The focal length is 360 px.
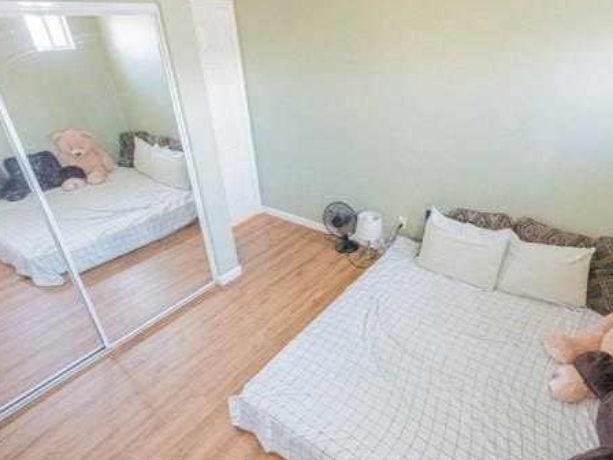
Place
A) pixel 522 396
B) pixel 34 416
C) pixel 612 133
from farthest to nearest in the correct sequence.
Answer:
pixel 34 416
pixel 612 133
pixel 522 396

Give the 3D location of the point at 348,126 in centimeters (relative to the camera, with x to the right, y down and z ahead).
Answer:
(37, -85, 297)

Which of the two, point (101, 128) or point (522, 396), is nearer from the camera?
point (522, 396)

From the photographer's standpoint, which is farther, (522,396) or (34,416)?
(34,416)

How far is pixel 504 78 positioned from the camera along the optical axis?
207 cm

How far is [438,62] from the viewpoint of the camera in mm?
2300

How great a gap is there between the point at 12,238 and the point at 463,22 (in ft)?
9.53

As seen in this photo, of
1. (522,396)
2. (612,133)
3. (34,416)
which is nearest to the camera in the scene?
(522,396)

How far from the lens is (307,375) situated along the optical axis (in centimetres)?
178

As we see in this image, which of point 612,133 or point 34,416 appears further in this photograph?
point 34,416

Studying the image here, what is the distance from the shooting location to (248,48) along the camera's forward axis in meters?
3.36

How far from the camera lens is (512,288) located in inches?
82.7

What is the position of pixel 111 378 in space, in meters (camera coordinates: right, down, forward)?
(-1.14, 0.90, 2.36)

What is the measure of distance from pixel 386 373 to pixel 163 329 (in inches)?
65.9

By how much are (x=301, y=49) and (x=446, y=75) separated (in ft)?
4.14

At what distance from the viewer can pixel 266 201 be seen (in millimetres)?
4095

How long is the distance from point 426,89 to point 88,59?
2030 mm

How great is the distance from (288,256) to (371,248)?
767 mm

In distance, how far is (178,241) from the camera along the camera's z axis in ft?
9.80

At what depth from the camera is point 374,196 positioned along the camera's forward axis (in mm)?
3081

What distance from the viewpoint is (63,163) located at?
88.2 inches

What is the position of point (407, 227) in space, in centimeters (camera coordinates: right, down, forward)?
(88, -2, 299)

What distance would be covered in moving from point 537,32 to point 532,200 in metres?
1.00
